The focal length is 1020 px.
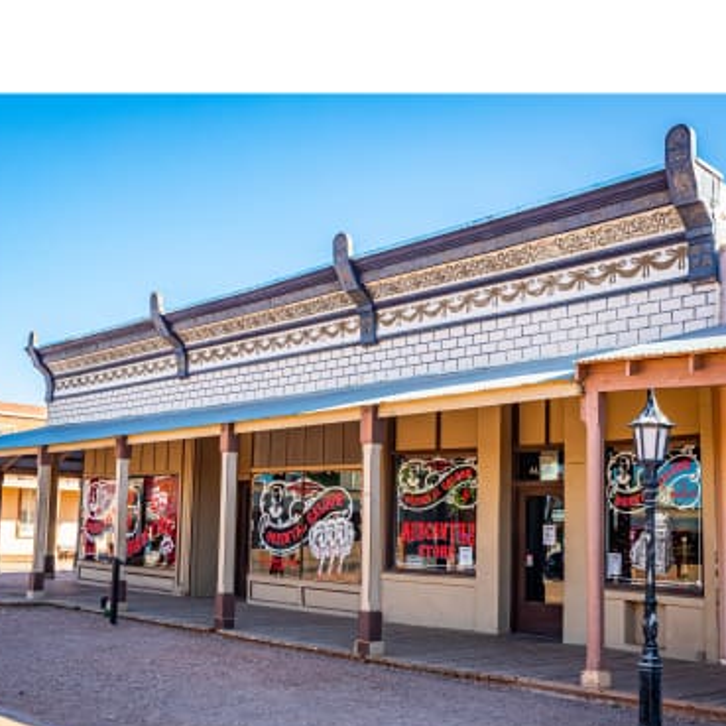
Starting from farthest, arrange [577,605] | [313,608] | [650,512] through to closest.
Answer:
[313,608], [577,605], [650,512]

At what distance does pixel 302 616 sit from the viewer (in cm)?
1509

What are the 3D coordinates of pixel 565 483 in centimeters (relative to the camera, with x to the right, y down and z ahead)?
(251, 149, 1267)

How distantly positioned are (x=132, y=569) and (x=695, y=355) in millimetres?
14639

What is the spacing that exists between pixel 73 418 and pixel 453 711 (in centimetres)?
1616

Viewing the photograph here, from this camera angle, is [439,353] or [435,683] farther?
[439,353]

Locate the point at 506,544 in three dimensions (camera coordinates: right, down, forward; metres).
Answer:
(1.89, 2.37, 13.35)

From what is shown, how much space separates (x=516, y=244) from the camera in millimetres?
13182

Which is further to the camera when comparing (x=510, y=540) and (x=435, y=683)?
(x=510, y=540)

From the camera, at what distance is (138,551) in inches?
805

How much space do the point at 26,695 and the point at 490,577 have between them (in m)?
6.47

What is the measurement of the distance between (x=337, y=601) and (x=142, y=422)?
15.8 ft

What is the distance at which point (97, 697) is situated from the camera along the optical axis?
8745 millimetres

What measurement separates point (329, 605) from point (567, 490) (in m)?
4.78

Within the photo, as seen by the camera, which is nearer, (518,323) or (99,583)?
(518,323)

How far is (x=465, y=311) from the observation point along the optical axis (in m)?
13.9

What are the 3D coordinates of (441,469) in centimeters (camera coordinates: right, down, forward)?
(110, 149, 1427)

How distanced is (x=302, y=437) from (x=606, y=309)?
6177mm

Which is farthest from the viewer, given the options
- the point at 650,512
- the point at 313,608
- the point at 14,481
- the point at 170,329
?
the point at 14,481

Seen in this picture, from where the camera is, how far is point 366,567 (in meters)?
11.0

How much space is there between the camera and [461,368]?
1372cm

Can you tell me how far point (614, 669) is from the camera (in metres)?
10.1

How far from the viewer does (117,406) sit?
2106cm
